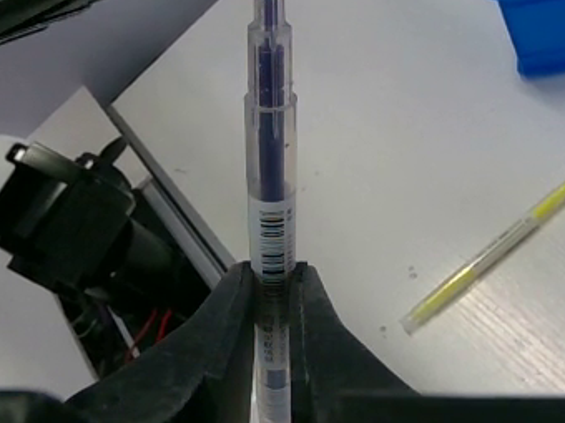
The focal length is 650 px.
Check the photo: how much farther is point x=118, y=309 than the thin dark pen at pixel x=271, y=138?
Answer:
~35.8 cm
In three-dimensional space, how far apart are point x=118, y=309 and the thin dark pen at pixel x=271, y=138?
Answer:
~38.7 cm
I want to know how far point x=296, y=304 is from the camera.
Answer:
~11.8 cm
distance camera point x=534, y=277
Answer:
~36.6 cm
Find which of point x=225, y=178 and point x=534, y=289 lies farther from the camera.
Answer:
point x=225, y=178
If I'm looking through this camera, how far away is point x=527, y=32?
Answer:
~39.7 cm
Calculate the distance from point x=534, y=289 to point x=296, y=304.
Answer:
~28.3 cm
